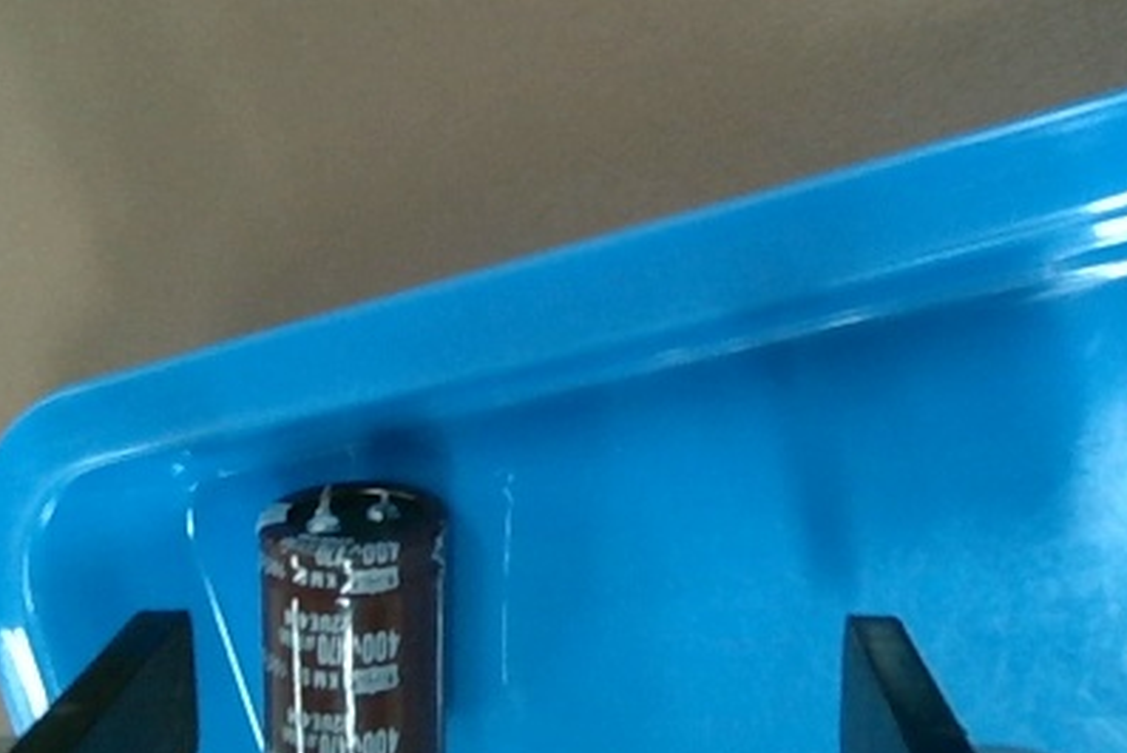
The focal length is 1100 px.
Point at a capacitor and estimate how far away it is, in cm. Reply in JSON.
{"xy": [353, 646], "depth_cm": 16.6}
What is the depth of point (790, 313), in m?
0.16
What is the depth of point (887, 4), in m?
0.16
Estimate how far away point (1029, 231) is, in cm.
13.8
